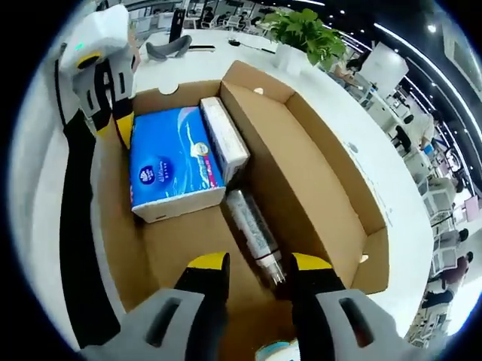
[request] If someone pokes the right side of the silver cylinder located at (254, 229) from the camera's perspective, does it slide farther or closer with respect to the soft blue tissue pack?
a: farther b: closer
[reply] b: closer
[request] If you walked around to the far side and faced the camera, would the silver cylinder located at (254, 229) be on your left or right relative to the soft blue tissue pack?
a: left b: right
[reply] a: left
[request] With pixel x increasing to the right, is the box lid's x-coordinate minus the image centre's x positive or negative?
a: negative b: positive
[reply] b: positive
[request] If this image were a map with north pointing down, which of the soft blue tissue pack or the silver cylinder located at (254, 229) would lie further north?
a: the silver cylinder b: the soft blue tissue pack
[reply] a: the silver cylinder
